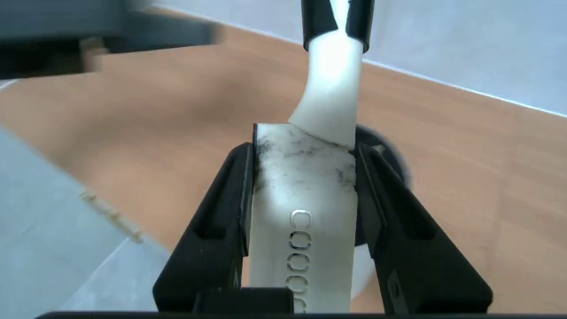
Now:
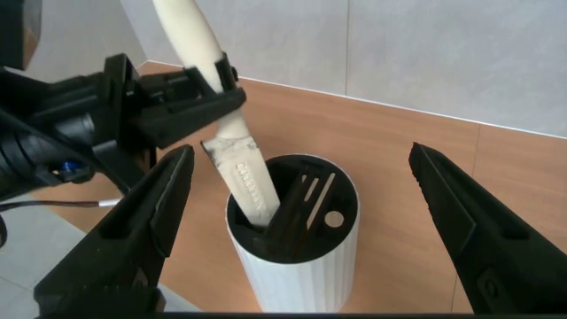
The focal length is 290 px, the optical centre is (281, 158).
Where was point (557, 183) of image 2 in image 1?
out of view
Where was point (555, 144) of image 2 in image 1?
out of view
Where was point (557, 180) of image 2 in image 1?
out of view
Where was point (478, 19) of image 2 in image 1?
out of view
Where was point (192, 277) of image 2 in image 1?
hidden
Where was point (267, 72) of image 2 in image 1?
[286, 29]
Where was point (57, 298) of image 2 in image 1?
on the gripper
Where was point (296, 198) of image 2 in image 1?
hidden
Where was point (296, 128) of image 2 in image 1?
hidden
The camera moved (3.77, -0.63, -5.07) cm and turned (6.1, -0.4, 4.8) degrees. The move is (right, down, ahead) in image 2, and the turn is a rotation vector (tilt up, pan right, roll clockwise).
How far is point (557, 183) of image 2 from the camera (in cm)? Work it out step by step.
Same point in image 1: out of view, so can't triangulate
Depth by eye ≈ 51.3 cm
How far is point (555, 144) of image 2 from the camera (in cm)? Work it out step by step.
Same point in image 1: out of view, so can't triangulate
Depth by eye ≈ 57.7 cm
